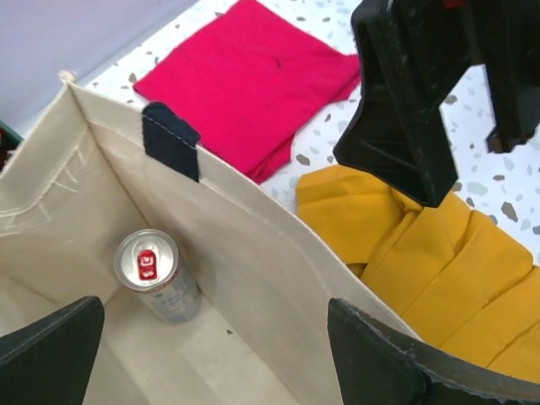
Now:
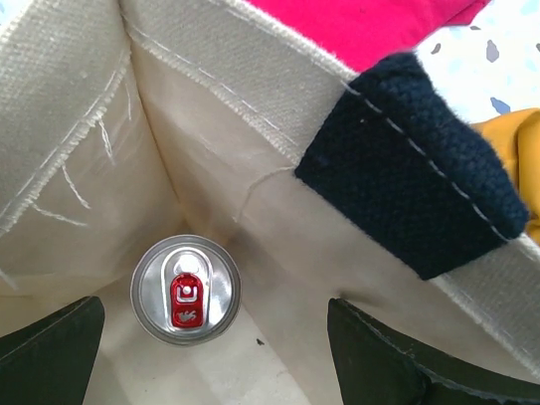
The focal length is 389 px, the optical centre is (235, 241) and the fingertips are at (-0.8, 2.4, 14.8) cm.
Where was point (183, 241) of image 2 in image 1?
[144, 232]
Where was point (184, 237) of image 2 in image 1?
[144, 230]
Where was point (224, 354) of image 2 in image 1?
[202, 343]
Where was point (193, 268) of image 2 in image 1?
[151, 246]
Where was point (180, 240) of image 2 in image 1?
[142, 232]
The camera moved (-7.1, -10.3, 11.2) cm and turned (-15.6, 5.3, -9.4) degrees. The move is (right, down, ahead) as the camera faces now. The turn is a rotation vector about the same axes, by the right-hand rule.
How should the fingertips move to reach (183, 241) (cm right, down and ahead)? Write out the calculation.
In image 1: (144, 232)
Lens distortion: small
With the camera's turn undone = (144, 232) rotated by (15.6, -5.3, 9.4) degrees = (111, 102)
Parallax in y = 102 - 241 = -139 px
Pixels from centre = 102 - 241 = -139 px
Depth = (focal length * move down - pixels from centre * move ahead) / parallax = (389 * (-10.3) - (-139) * 11.2) / (-139) = (-4006.7 - (-1556.8)) / (-139) = -2449.9 / (-139) = 17.6 cm
Right of the camera = (x - centre x) * depth / focal length = (183 - 235) * 17.6 / 389 = -2.4 cm
Down from the camera = (y - centre y) * depth / focal length = (241 - 241) * 17.6 / 389 = 0.0 cm
From the fingertips = (right, down, depth) - fingertips = (-2.4, 0.0, 17.6) - (-0.8, 2.4, 14.8) = (-1.6, -2.4, 2.8) cm
Between the fingers? no
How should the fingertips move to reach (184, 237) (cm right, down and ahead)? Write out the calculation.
In image 1: (144, 230)
Lens distortion: small
With the camera's turn undone = (144, 230) rotated by (15.6, -5.3, 9.4) degrees = (112, 100)
Parallax in y = 100 - 237 = -137 px
Pixels from centre = 100 - 241 = -141 px
Depth = (focal length * move down - pixels from centre * move ahead) / parallax = (389 * (-10.3) - (-141) * 11.2) / (-137) = (-4006.7 - (-1579.2)) / (-137) = -2427.5 / (-137) = 17.7 cm
Right of the camera = (x - centre x) * depth / focal length = (184 - 235) * 17.7 / 389 = -2.3 cm
Down from the camera = (y - centre y) * depth / focal length = (237 - 241) * 17.7 / 389 = -0.2 cm
From the fingertips = (right, down, depth) - fingertips = (-2.3, -0.2, 17.7) - (-0.8, 2.4, 14.8) = (-1.5, -2.6, 2.9) cm
Between the fingers? no
